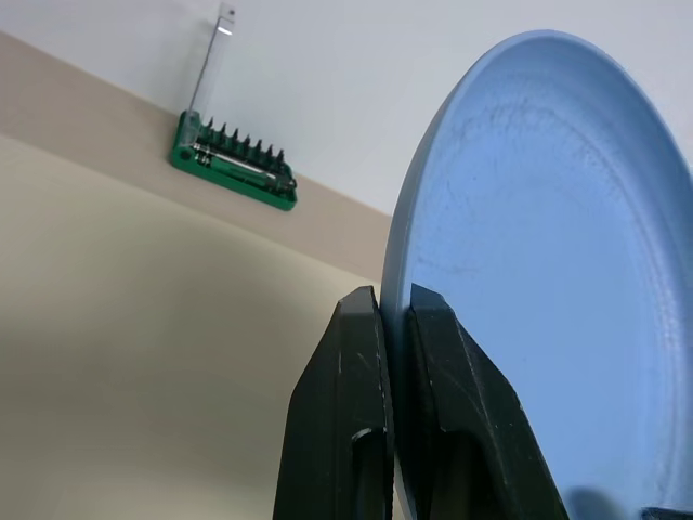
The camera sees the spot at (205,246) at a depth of 37.3 centimetres.
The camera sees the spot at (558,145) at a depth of 15.9 centimetres.
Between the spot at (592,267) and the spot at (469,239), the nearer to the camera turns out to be the spot at (469,239).
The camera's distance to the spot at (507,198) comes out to 14.1 centimetres.
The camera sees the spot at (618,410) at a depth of 16.9 centimetres.
